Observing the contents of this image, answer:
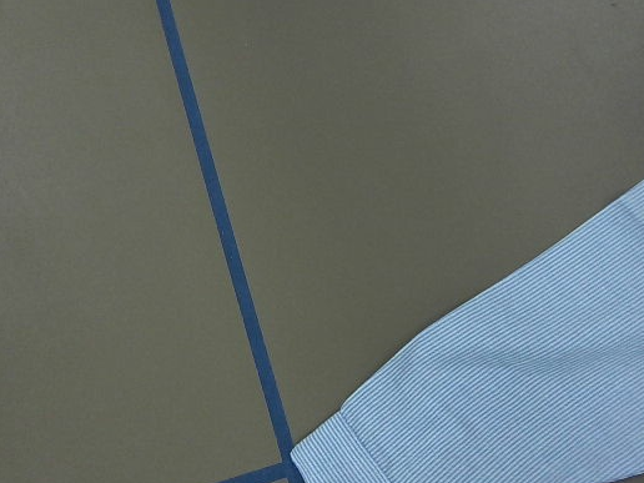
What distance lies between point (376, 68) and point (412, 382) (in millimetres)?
226

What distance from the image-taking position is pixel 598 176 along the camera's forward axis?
0.399 meters

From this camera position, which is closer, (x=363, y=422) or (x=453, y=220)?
(x=363, y=422)

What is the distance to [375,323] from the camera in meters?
0.390

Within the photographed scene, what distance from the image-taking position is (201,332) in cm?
39.7

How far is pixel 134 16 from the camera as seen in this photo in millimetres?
450

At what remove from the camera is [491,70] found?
0.420 m

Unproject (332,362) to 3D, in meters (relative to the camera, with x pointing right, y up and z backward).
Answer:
(0.007, -0.081, -0.387)

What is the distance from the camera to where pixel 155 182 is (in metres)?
0.422

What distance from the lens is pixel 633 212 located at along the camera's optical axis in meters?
0.390

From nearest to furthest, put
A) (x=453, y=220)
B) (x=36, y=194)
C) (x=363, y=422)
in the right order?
(x=363, y=422) → (x=453, y=220) → (x=36, y=194)

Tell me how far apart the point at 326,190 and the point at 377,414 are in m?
0.157

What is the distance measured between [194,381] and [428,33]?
11.79 inches

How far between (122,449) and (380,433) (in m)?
0.172

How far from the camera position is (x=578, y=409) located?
36.8 cm

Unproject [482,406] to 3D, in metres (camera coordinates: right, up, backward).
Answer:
(0.104, -0.107, -0.373)

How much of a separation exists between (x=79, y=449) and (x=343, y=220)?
23.6cm

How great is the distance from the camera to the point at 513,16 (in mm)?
427

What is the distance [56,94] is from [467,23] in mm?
309

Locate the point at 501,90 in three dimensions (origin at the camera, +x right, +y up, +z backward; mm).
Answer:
(128, 108, -417)

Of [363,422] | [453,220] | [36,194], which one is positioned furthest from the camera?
[36,194]

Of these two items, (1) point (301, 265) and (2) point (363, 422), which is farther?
(1) point (301, 265)
